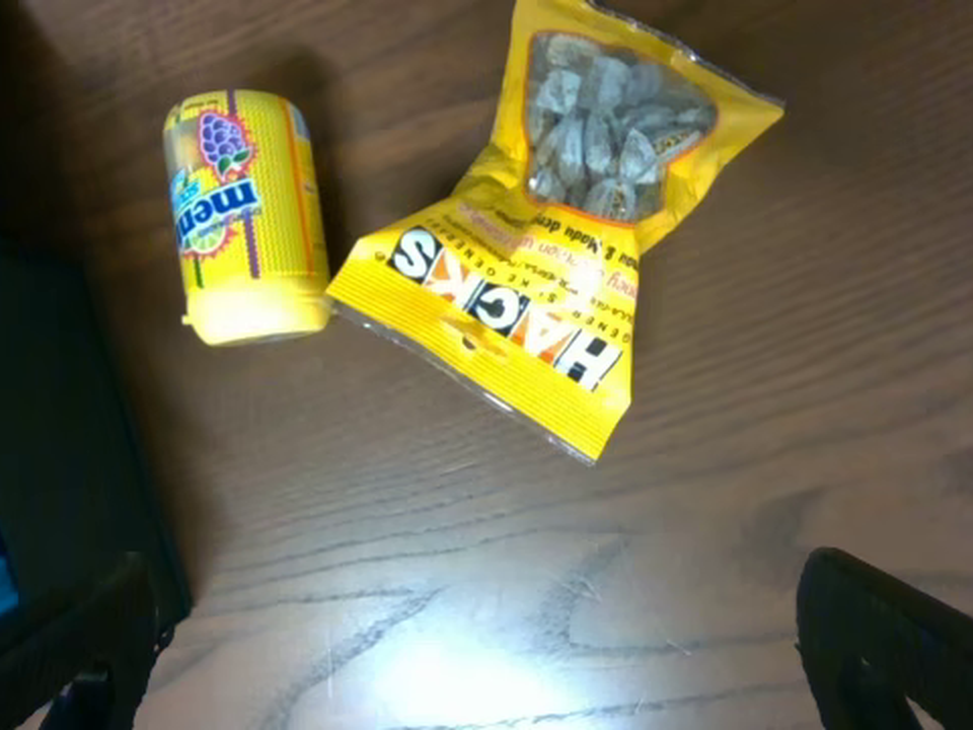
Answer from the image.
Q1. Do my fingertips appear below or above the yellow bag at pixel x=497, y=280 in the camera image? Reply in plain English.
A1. In the camera image, the fingertips are below the yellow bag at pixel x=497, y=280.

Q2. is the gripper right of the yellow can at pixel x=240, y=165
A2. Yes.

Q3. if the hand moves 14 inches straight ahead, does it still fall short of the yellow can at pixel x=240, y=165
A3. No.

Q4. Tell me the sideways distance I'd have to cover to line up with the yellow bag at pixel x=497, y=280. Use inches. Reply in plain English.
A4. About 0.4 inches to the right, I think.

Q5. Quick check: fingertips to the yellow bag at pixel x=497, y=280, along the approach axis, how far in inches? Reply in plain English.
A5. Estimated 5.7 inches.

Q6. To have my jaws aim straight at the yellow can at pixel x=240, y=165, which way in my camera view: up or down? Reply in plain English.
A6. Nudge it up.

